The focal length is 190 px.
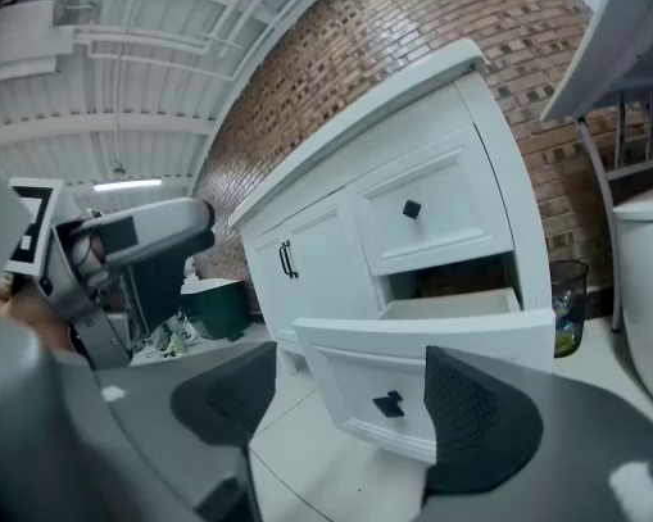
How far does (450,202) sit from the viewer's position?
0.271 metres

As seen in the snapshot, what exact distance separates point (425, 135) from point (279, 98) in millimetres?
1383

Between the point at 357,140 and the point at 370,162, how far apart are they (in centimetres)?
5.9

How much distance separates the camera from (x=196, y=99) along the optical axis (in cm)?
179.0

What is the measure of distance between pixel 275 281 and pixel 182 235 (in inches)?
24.65

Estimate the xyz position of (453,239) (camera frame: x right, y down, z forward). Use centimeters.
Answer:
(21.2, -3.6, 28.3)

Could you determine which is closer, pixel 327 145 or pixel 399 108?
pixel 399 108

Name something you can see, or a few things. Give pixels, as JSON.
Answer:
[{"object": "small waste bin", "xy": [563, 305]}]

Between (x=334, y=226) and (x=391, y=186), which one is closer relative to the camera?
(x=391, y=186)

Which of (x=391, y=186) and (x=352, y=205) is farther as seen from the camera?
(x=352, y=205)

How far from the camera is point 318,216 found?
1.612 feet

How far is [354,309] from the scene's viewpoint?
480mm

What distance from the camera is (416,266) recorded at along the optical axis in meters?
0.340

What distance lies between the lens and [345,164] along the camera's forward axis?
39.7 cm

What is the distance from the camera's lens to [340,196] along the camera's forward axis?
1.403 feet

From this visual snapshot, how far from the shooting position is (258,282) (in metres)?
0.832

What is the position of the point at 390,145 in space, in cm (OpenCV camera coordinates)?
(11.7, -21.8, 31.7)

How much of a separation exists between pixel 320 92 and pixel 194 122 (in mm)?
2507
